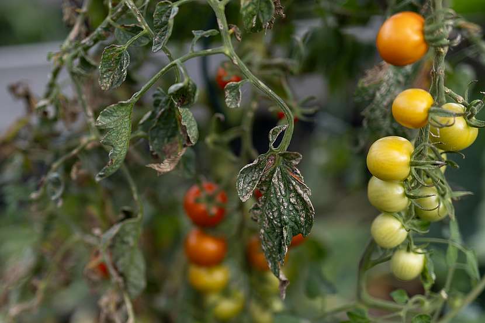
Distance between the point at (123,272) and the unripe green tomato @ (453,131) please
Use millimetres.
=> My estimate is 251 millimetres.
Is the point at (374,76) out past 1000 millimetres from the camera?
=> Nope.
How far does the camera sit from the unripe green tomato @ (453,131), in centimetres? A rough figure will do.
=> Looks like 37 centimetres.
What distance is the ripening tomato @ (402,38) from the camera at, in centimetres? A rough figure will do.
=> It's about 38 centimetres away.
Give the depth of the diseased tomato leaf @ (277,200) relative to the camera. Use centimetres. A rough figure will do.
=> 38 centimetres or so.
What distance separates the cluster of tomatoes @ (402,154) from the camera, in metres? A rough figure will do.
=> It's 0.36 metres away.
